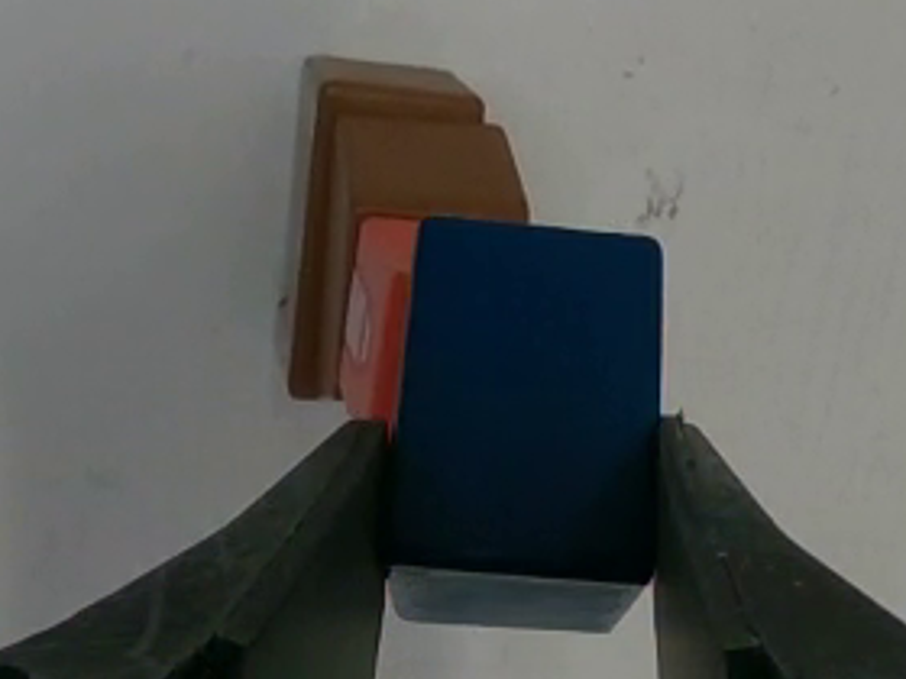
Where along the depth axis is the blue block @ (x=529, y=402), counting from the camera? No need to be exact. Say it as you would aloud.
One hundred forty-one millimetres
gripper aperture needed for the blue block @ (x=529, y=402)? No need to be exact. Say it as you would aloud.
Twenty-eight millimetres
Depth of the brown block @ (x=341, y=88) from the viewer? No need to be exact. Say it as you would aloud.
Two hundred eighteen millimetres
